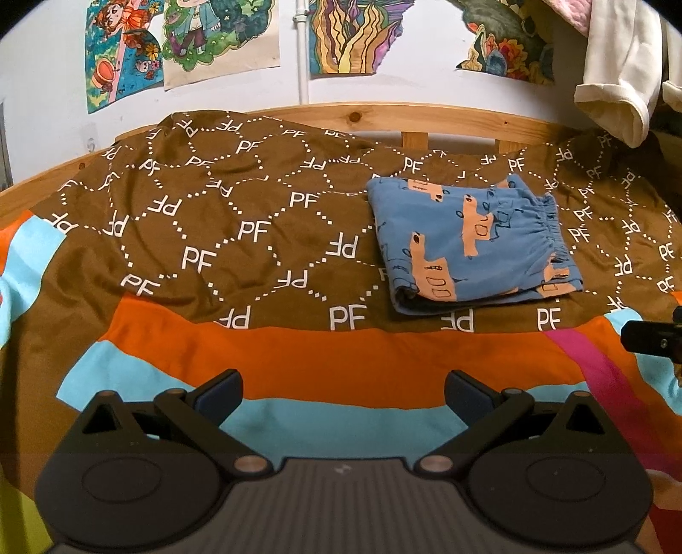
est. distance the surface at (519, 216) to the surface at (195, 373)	0.34 m
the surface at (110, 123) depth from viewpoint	0.50 m
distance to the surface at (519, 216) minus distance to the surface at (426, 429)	0.10 m
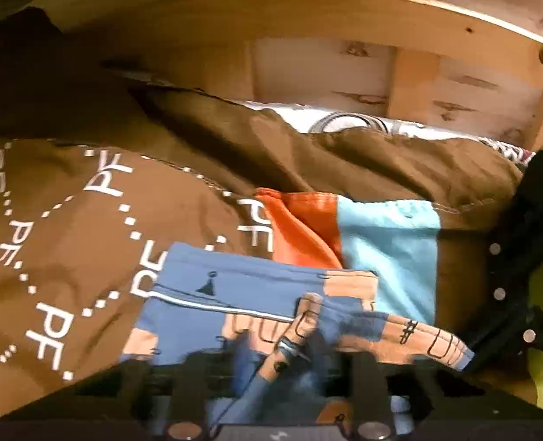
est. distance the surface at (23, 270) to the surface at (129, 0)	0.29 m
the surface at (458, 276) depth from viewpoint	0.17 m
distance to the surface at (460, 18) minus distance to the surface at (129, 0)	-0.04 m
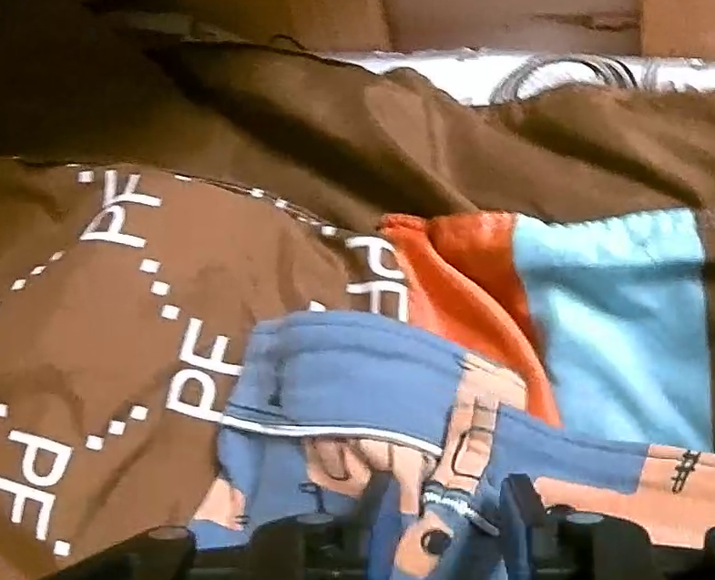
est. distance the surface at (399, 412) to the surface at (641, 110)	0.15 m
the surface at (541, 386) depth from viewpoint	0.21 m
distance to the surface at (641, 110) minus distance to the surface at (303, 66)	-0.06 m
